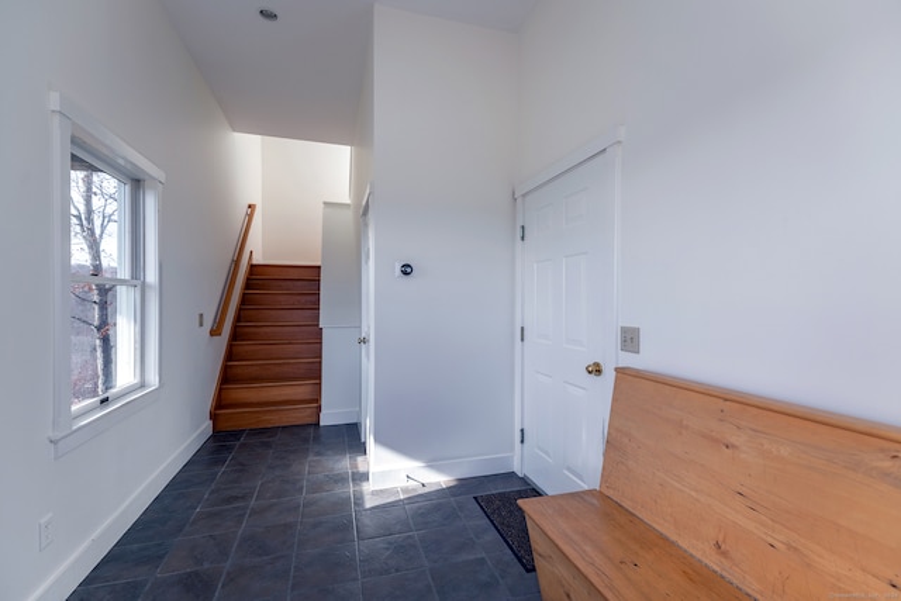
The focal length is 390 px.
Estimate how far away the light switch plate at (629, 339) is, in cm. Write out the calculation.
Edge pixels: (630, 326), (630, 353)
Physical size ≈ 12.5 cm
Apparent size = 353 − 326 = 27 px
Depth = focal length × physical size ÷ apparent size = 390 × 12.5 ÷ 27 = 180.6 cm
